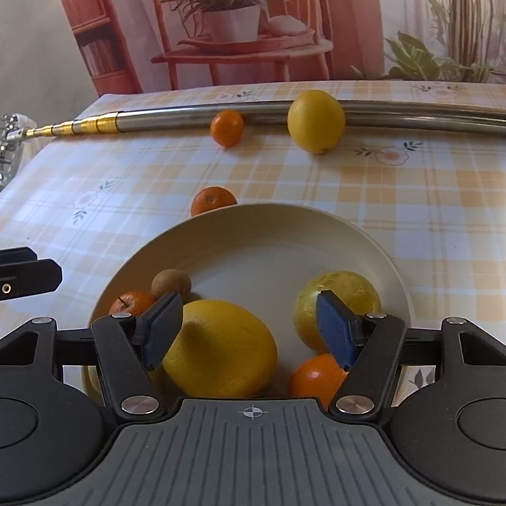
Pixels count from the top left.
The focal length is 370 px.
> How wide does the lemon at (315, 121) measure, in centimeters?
Just about 5.6 cm.
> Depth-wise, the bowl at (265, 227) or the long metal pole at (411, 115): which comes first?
The bowl is closest.
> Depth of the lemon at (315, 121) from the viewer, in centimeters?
Its depth is about 31.4 cm.
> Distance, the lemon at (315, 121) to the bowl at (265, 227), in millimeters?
Best guess: 114 mm.
